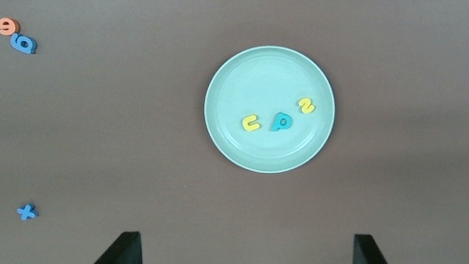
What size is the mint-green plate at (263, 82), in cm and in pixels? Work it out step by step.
Actual span ≈ 19.9 cm
Opposite edges: (204, 109), (334, 109)
Span in pixels = 334 − 204 = 130 px
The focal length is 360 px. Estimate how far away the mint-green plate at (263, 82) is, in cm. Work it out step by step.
Depth = focal length × actual span / span in pixels = 360 × 19.9 / 130 = 55.1 cm
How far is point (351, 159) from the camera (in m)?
0.59
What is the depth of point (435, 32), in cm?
55.0
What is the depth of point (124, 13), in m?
0.54
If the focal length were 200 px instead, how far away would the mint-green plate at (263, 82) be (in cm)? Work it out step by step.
Depth = focal length × actual span / span in pixels = 200 × 19.9 / 130 = 30.6 cm
